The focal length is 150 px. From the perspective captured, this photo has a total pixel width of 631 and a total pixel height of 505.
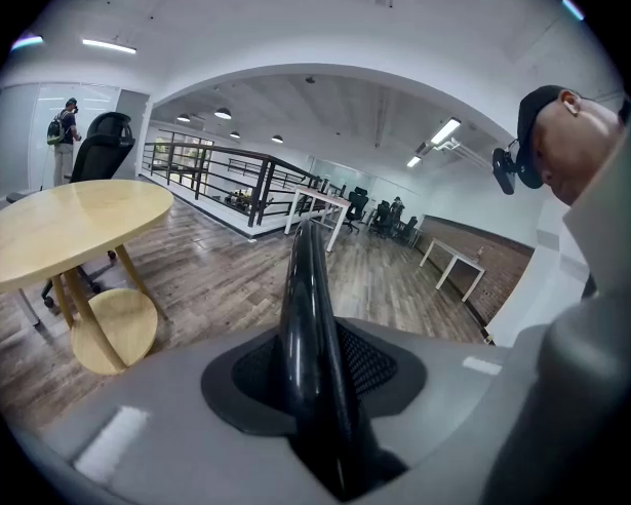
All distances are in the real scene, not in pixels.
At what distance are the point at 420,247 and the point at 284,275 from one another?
5.27 meters

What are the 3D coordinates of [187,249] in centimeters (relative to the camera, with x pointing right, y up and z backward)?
(-116.7, 1.2, -116.5)

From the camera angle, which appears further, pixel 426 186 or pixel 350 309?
pixel 426 186

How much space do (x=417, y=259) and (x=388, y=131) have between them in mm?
4066

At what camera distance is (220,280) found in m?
1.04

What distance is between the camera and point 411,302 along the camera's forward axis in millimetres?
1722

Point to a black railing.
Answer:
[224, 177]

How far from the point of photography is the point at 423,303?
1.79 meters

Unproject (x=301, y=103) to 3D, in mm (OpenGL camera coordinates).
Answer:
(-443, 4933, -3835)

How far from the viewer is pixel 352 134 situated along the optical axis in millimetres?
4818

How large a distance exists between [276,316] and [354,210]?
3543 mm

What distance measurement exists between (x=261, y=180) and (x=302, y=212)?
1882mm

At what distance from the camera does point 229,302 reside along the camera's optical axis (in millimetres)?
918

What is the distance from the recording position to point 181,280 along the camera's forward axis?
876 millimetres

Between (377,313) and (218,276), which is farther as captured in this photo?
(377,313)

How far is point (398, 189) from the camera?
5.08 m

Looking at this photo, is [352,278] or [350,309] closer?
[350,309]

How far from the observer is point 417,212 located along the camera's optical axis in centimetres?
515.3
